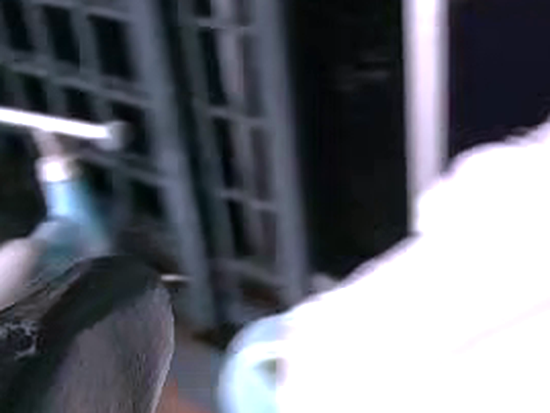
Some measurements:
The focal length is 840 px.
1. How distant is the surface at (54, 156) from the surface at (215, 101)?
24.3 cm
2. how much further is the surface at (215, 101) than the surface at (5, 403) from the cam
109.9 cm
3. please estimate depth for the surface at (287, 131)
107.5 cm
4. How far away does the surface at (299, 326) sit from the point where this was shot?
35.0 cm
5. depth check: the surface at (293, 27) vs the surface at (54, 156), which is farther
the surface at (54, 156)
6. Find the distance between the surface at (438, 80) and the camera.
106.5 cm
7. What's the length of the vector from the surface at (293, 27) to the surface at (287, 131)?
13.0 cm
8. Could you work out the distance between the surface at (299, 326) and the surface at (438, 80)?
77.3 cm
